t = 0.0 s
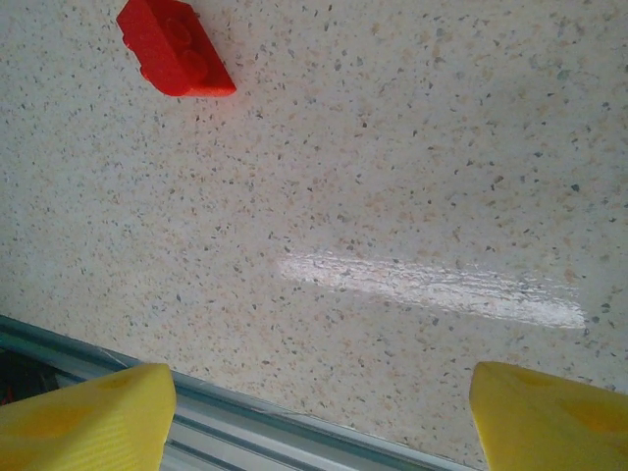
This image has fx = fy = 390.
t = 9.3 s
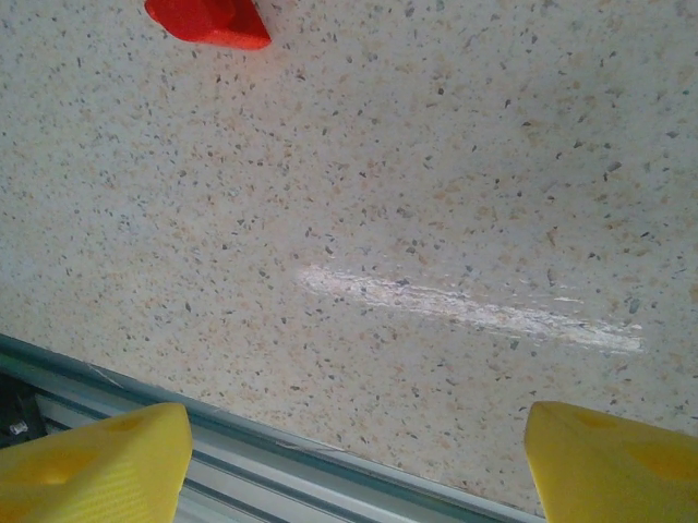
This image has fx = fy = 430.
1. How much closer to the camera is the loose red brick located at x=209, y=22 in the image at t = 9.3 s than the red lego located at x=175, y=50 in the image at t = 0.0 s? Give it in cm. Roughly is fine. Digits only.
3
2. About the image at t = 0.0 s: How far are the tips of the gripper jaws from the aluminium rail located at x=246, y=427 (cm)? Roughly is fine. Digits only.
21
